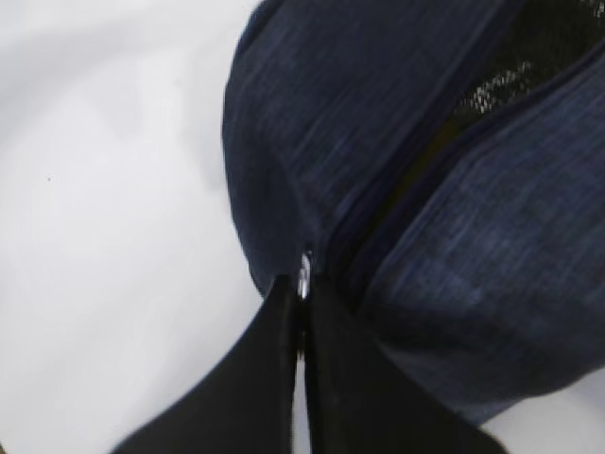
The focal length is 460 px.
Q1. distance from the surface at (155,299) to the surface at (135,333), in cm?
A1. ~2.5 cm.

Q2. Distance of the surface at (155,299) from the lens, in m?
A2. ~0.321 m.

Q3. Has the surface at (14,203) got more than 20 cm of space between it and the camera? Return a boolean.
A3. True

